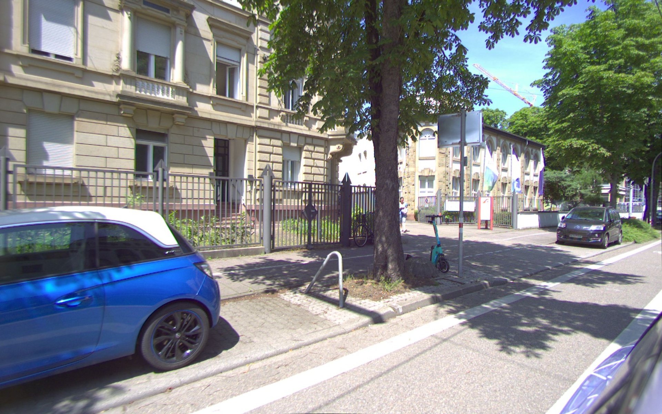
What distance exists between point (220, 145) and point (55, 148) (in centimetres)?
664

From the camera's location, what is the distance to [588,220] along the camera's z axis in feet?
45.1

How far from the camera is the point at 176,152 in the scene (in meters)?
13.4

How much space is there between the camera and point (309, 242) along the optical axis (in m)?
10.3

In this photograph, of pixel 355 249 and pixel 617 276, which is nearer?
pixel 617 276

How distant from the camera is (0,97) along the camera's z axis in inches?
403

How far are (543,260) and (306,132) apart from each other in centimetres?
1133

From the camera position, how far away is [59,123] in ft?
37.0

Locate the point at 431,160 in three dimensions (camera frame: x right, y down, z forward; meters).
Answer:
(7.97, -3.08, 25.95)

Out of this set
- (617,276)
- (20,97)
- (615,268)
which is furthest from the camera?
(20,97)

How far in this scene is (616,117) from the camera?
16937 mm

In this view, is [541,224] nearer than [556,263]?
No

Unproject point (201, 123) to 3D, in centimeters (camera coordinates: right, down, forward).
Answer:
(-511, -313, 1403)

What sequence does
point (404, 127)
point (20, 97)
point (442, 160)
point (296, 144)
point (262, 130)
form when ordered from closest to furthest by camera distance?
1. point (404, 127)
2. point (20, 97)
3. point (262, 130)
4. point (296, 144)
5. point (442, 160)

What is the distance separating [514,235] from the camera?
16110 millimetres

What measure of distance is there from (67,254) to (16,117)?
1081cm

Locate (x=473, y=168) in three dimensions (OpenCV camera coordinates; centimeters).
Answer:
(1213, -277, 2821)

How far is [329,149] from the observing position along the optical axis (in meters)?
18.2

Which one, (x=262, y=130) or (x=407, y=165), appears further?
(x=407, y=165)

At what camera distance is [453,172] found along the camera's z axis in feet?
86.4

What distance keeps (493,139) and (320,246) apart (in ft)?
85.0

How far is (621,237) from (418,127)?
14.2 meters

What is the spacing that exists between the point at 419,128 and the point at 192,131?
10293mm
